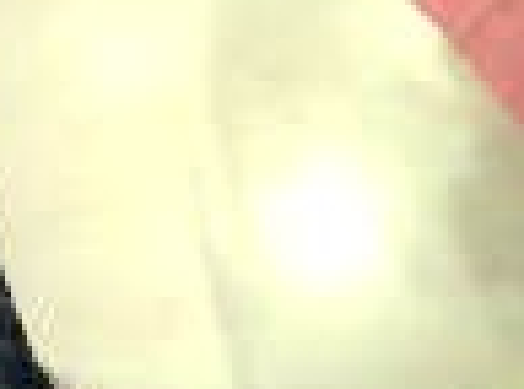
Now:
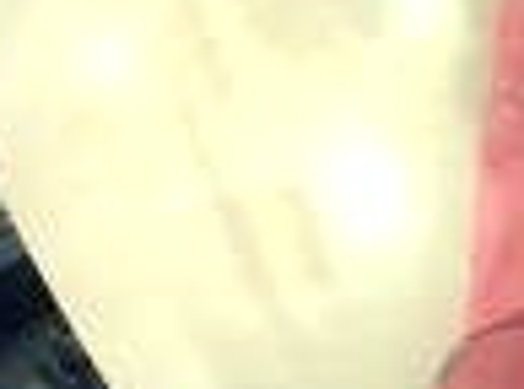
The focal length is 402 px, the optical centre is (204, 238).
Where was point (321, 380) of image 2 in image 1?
[134, 69]
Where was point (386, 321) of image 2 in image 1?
out of view
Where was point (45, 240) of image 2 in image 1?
out of view
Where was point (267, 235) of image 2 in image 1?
out of view
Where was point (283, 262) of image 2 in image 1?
out of view
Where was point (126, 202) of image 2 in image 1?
out of view
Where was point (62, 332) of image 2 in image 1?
out of view
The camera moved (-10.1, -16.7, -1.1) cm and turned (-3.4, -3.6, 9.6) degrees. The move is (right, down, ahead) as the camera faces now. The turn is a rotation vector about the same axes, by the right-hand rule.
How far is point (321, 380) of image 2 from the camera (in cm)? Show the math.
Same point in image 1: (134, 69)
Lens distortion: too large to triangulate
Estimated depth ≈ 20.3 cm
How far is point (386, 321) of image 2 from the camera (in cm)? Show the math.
Same point in image 1: out of view, so can't triangulate
Estimated depth ≈ 16.7 cm
